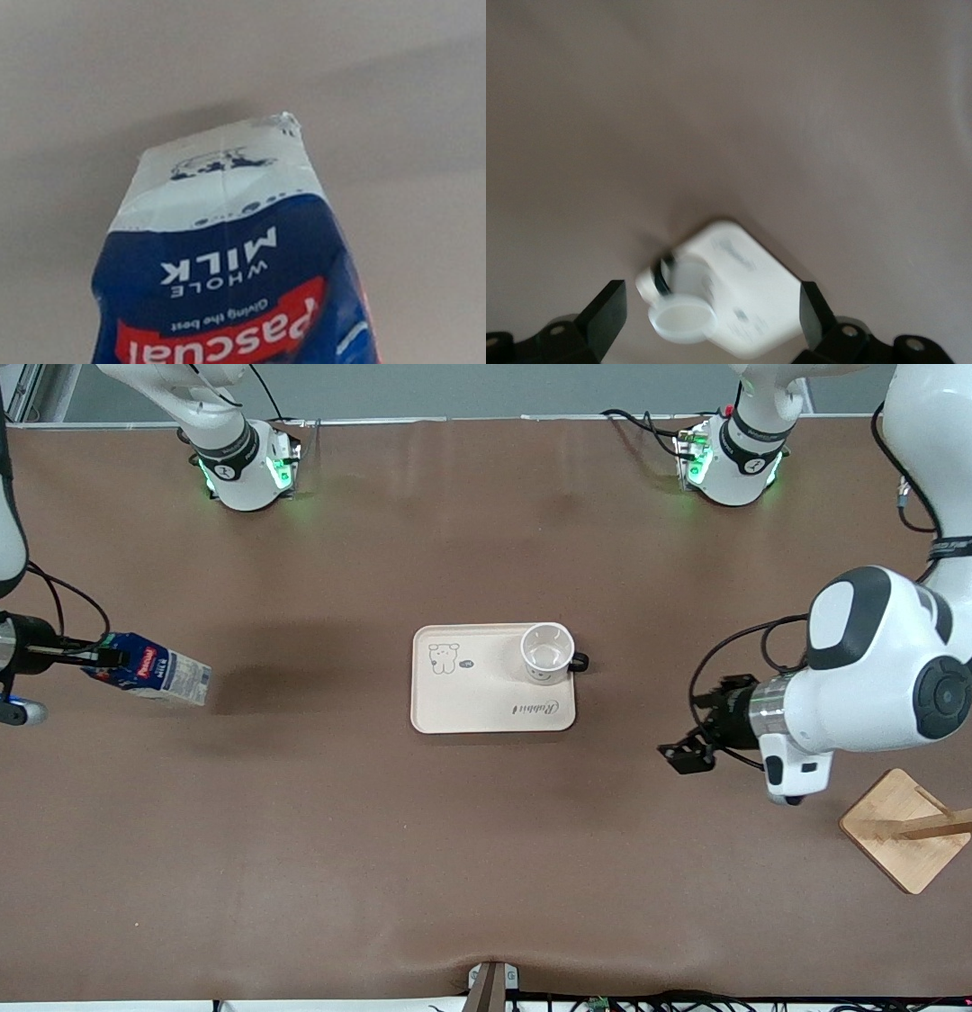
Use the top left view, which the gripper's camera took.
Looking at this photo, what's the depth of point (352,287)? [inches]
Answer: 5.3 in
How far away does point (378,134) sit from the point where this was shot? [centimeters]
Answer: 39.9 cm
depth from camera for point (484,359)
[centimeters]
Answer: 46.3 cm
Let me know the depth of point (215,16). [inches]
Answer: 14.9 in
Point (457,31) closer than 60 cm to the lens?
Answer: yes
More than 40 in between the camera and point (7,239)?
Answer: no
